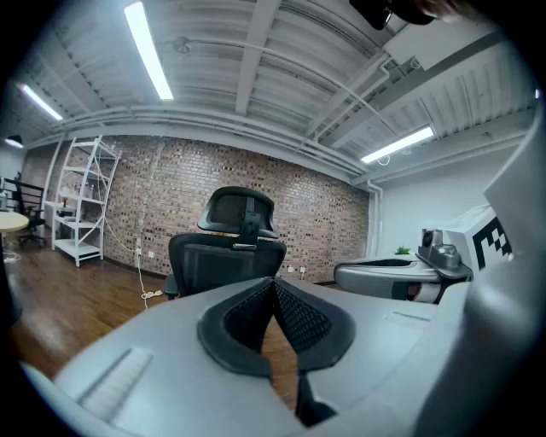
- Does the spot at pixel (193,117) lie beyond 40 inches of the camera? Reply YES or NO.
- YES
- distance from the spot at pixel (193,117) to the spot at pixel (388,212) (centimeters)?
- 441.9 centimeters
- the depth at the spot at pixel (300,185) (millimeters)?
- 2492 millimeters
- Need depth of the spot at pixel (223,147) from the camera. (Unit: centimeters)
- 204.5 centimeters
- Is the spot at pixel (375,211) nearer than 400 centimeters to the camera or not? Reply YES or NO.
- YES
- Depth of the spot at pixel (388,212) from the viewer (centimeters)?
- 251.5 centimeters
